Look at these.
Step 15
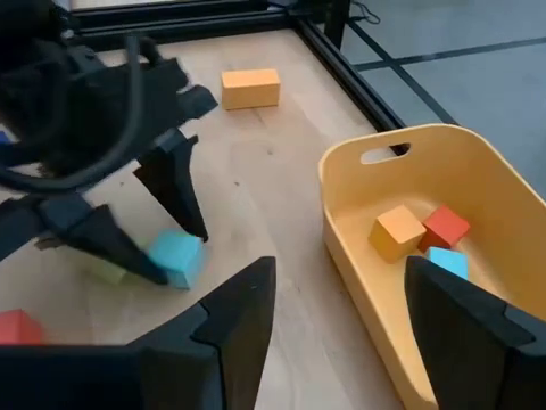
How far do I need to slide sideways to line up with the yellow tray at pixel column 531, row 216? 151 mm right
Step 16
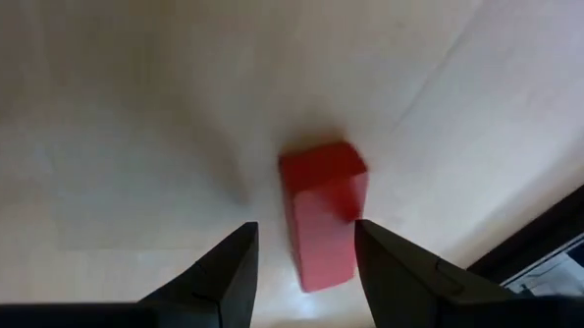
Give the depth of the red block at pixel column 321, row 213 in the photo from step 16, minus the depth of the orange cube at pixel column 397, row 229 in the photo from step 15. -184 mm
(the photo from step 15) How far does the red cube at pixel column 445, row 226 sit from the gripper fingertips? about 211 mm
